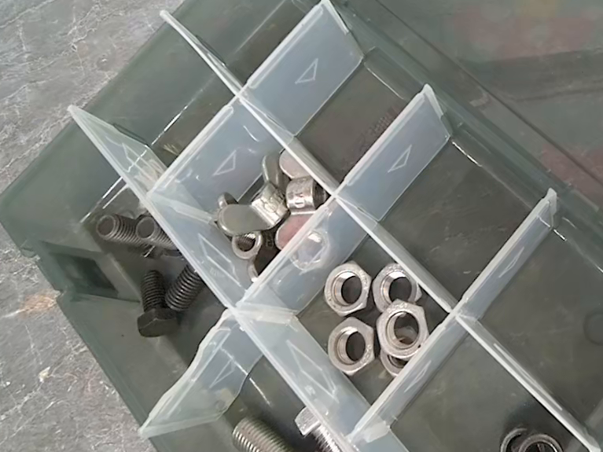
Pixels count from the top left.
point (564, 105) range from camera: 25.3 cm
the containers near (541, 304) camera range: 23.8 cm
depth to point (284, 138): 26.4 cm
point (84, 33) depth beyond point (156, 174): 9.0 cm
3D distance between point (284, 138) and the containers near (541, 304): 14.5 cm
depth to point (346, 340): 27.9 cm
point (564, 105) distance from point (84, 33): 33.0 cm
